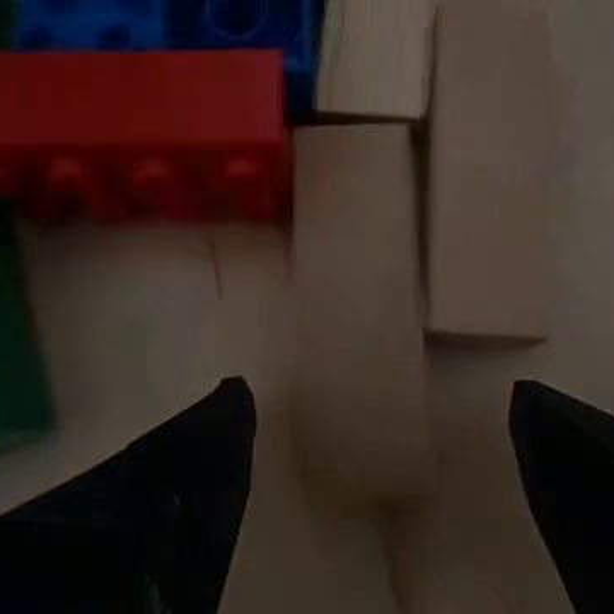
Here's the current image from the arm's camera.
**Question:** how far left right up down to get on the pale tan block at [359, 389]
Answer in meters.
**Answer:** 0.007 m to the left; 0.004 m up.

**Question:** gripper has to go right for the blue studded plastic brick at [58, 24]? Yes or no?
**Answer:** No.

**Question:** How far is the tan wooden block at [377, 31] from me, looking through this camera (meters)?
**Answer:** Around 0.120 m.

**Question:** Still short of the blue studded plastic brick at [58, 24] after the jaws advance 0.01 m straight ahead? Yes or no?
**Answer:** Yes.

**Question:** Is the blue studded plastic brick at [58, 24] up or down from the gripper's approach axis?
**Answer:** Up.

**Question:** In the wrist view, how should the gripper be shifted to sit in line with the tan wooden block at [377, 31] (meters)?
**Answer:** 0.002 m to the left; 0.072 m up.

